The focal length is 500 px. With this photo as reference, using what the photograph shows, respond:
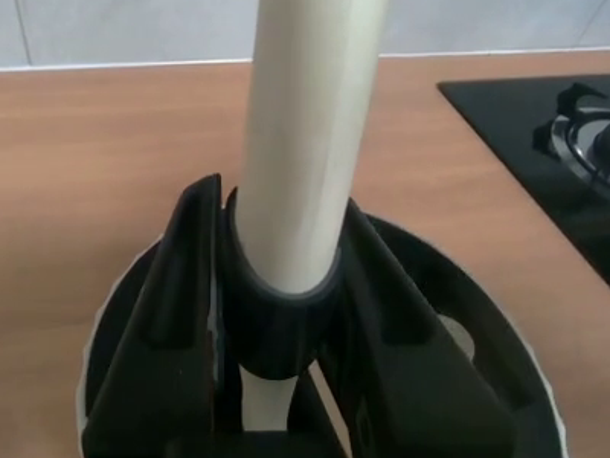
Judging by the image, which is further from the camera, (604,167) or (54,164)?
(604,167)

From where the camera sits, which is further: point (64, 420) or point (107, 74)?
point (107, 74)

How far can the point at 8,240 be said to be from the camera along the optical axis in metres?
0.32

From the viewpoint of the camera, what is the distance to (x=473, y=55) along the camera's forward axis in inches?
27.54

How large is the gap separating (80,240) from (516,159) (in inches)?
17.34

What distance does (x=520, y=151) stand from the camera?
56.0 centimetres

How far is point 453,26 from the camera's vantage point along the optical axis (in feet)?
2.15

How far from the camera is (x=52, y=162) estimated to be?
37.8 cm

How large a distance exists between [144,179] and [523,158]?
0.39 m

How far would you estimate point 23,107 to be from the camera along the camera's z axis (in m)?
0.41

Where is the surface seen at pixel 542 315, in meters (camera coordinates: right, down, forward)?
(0.182, 0.067, 0.417)

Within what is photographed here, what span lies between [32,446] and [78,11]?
0.41 meters

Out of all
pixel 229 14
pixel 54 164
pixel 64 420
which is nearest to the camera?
pixel 64 420

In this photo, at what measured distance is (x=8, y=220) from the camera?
0.33 m

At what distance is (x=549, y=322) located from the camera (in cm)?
41.5

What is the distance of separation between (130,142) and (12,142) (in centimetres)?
9.7

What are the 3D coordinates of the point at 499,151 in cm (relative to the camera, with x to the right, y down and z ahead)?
(20.0, -8.1, 55.2)

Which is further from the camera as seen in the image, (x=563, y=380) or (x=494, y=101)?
(x=494, y=101)

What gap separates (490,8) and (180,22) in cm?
39.3

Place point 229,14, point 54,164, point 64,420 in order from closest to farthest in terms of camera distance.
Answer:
1. point 64,420
2. point 54,164
3. point 229,14

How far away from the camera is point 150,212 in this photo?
14.74 inches

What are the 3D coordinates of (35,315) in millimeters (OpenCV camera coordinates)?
(-171, 55, 295)
